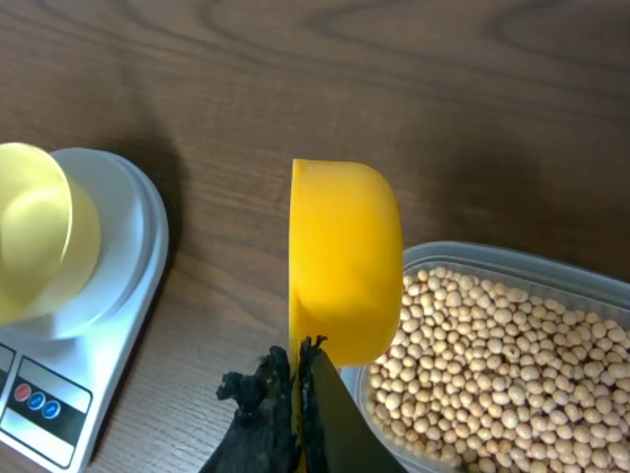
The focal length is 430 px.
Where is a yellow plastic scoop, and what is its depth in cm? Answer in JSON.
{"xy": [345, 235], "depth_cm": 11.3}
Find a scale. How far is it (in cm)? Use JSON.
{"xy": [25, 376], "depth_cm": 30.2}
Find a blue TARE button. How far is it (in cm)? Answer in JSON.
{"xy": [37, 400], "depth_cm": 29.7}
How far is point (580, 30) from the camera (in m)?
0.292
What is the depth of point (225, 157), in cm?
33.2
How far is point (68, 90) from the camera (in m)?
0.387
